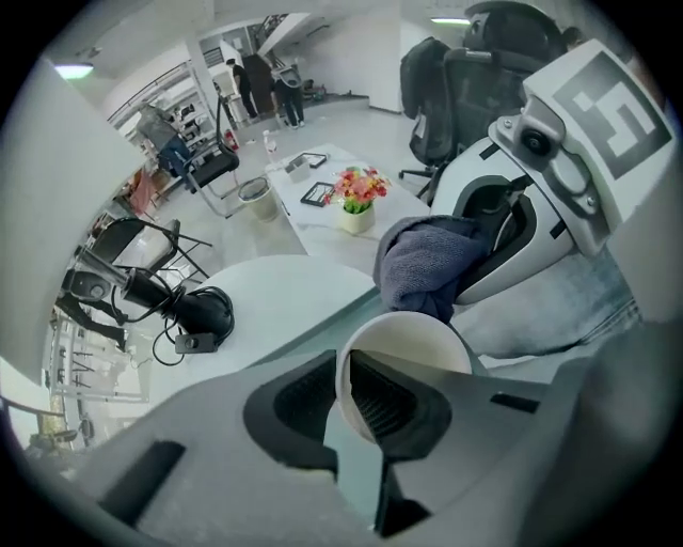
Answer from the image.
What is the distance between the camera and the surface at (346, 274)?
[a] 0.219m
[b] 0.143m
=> a
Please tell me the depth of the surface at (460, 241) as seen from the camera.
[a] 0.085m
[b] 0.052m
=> a
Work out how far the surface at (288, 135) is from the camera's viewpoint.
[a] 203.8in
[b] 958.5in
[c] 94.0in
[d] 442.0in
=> c
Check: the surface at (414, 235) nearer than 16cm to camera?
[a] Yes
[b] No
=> a
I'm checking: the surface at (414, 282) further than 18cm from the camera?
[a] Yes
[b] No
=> b
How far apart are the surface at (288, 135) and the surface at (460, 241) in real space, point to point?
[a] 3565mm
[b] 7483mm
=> a
